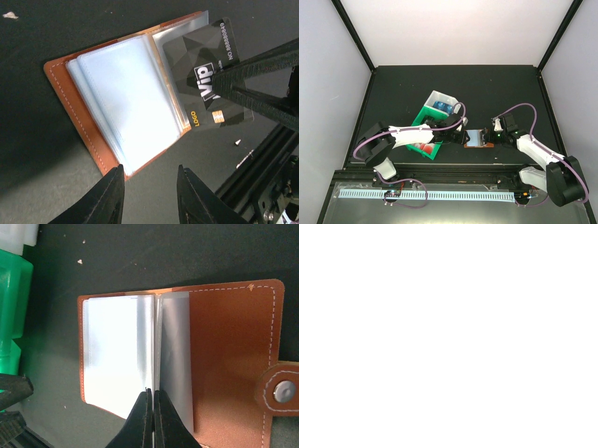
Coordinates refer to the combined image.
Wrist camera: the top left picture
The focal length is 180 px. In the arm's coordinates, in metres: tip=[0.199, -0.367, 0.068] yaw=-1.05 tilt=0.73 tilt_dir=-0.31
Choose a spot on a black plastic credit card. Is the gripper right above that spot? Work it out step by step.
Black plastic credit card: pixel (196, 51)
Going straight down, the gripper lands at: (113, 157)
Gap right in the picture ≈ 0.058 m
Gap up in the picture ≈ 0.084 m
Picture right, in the arm's axes = (cos(yaw), sin(yaw)) = (cos(-1.05), sin(-1.05)) = (0.498, -0.867)
Picture up, in the arm's axes = (-sin(yaw), cos(yaw)) = (0.867, 0.498)
Move = gap right * picture right + gap up * picture up = 0.058 * (0.498, -0.867) + 0.084 * (0.867, 0.498) = (0.102, -0.008) m
Target = tip + move = (0.199, -0.367) + (0.102, -0.008) = (0.301, -0.375) m
Distance to move = sqrt(0.102^2 + (-0.008)^2) = 0.102 m
Lined up (within 0.02 m)? 0.102 >= 0.02, so no
